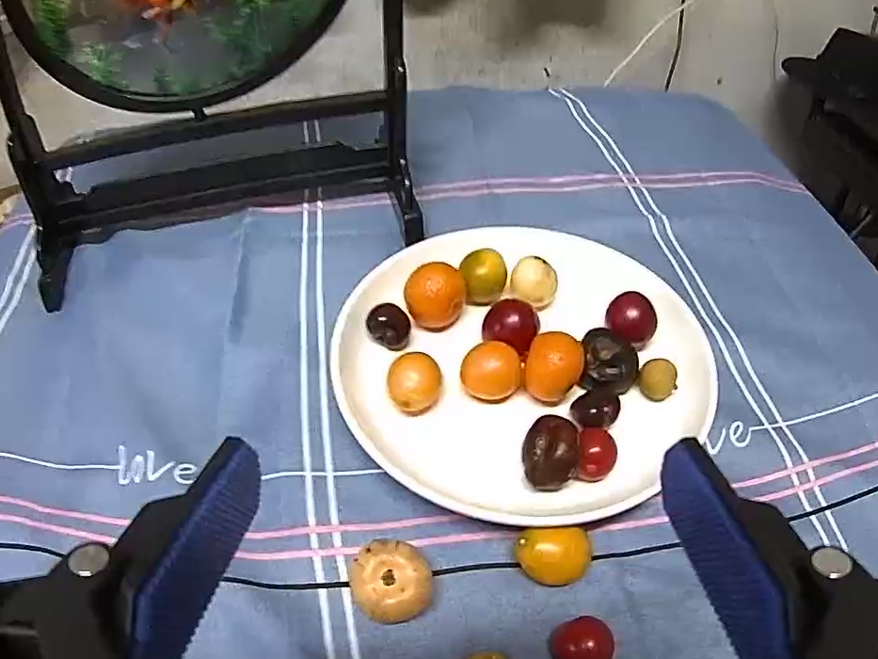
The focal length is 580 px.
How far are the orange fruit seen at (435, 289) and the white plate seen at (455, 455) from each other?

11.6 cm

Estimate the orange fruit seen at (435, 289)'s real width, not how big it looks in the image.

4.3 cm

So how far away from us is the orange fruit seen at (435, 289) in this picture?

39.7 cm

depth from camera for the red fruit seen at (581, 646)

24.4 cm

